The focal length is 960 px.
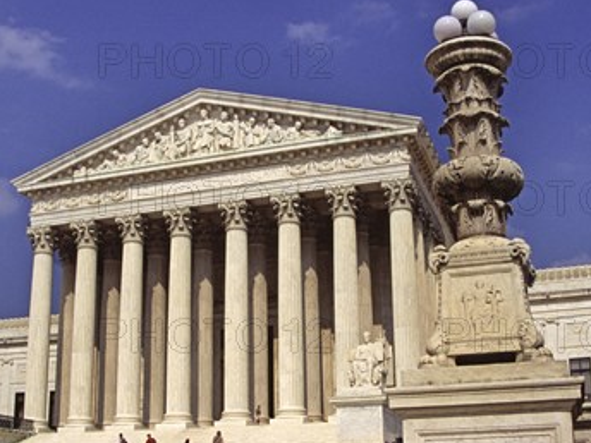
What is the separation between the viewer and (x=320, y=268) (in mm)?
48297

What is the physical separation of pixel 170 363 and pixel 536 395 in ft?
125

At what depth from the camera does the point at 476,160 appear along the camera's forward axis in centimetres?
815

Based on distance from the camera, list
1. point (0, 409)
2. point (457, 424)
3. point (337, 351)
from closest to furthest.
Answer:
1. point (457, 424)
2. point (337, 351)
3. point (0, 409)

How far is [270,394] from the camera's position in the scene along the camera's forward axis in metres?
48.5

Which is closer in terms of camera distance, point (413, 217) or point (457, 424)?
point (457, 424)

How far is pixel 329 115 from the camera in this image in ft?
142

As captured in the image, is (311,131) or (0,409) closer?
(311,131)

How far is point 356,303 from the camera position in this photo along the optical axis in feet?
137

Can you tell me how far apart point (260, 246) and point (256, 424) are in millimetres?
8824

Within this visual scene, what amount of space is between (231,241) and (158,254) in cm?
608

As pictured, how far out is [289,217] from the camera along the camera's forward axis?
42936 millimetres

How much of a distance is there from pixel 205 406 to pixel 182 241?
7.83 metres

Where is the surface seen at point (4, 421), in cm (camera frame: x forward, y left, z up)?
(4685, 1438, -988)

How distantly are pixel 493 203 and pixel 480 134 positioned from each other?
24.9 inches

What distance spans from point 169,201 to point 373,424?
56.8 feet

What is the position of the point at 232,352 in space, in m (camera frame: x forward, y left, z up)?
(42.09, 2.76, -5.78)

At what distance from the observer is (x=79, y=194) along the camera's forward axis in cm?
4768

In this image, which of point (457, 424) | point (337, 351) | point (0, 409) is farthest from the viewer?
point (0, 409)

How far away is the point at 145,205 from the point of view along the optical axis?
45.9 m

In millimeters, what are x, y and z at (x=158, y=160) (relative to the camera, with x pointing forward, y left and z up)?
(46128, 6567, 2930)

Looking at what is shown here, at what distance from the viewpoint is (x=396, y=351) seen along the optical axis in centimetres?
4077

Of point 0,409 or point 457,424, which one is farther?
point 0,409
